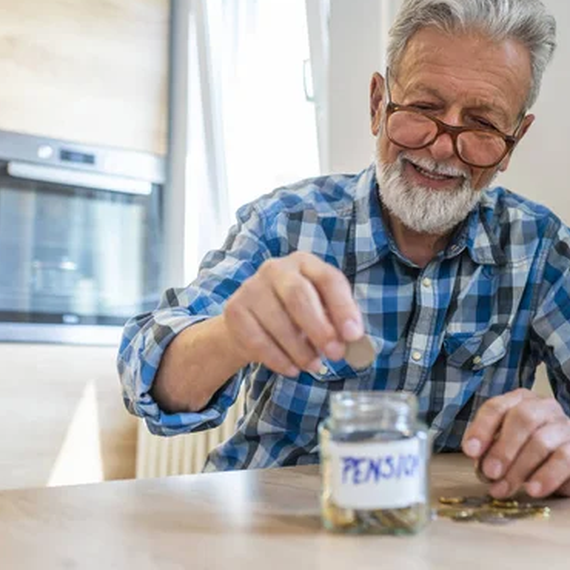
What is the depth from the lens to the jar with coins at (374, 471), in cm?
62.4
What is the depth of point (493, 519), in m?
0.703
